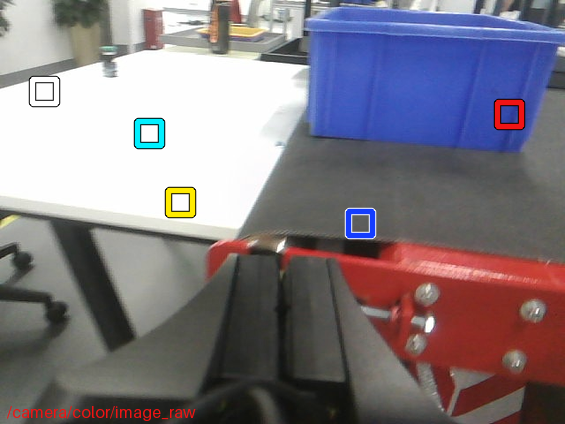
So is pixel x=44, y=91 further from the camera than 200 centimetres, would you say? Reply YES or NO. NO
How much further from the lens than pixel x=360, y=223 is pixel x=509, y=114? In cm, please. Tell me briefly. Around 17.5 centimetres deeper.
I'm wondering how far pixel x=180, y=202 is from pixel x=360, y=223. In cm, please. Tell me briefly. Estimated: 22.6 centimetres.
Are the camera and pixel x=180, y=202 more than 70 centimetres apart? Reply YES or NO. NO
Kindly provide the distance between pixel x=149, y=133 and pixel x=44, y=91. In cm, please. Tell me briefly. Estimated: 41.2 centimetres.
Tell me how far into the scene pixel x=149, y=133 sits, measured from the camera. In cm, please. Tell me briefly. Roughly 77.2 centimetres.
